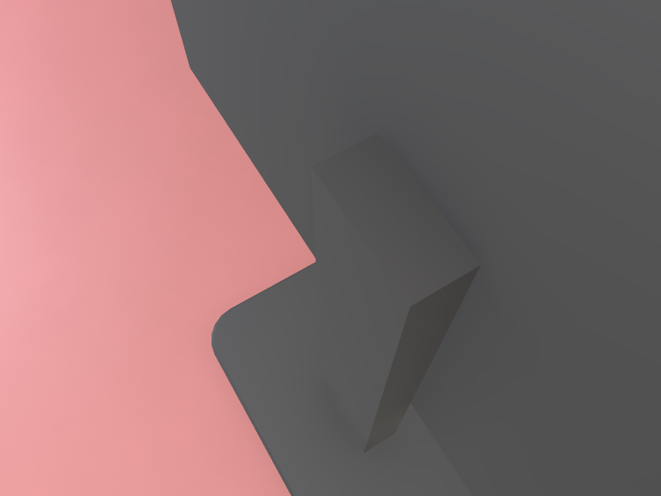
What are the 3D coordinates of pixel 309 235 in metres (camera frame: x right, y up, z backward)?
(-0.012, 0.008, -0.376)

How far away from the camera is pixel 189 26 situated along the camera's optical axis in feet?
1.285

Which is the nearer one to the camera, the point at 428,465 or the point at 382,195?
the point at 382,195

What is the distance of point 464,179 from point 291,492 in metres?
0.304

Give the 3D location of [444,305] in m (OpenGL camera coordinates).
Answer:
(0.036, -0.018, -0.201)

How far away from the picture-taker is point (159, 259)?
495mm

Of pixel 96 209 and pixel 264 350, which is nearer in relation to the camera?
pixel 264 350

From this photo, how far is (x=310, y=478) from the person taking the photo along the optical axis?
41.4 cm

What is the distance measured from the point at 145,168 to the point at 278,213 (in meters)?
0.121

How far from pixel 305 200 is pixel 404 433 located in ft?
0.601

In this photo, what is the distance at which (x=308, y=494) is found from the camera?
41.0 centimetres

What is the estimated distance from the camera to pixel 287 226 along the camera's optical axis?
50.8 centimetres

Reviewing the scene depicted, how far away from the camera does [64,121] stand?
553 millimetres

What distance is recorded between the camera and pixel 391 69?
179 millimetres

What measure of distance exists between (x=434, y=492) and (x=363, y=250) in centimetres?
27.4

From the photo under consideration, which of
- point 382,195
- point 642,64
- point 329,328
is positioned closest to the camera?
point 642,64

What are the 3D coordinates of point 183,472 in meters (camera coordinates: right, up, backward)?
(-0.098, -0.150, -0.425)

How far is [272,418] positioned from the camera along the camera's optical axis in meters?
0.431

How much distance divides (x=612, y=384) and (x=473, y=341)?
7.1 cm

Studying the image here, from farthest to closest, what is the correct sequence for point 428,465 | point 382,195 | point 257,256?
1. point 257,256
2. point 428,465
3. point 382,195

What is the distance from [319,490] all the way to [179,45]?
0.413 meters

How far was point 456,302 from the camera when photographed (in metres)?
0.207
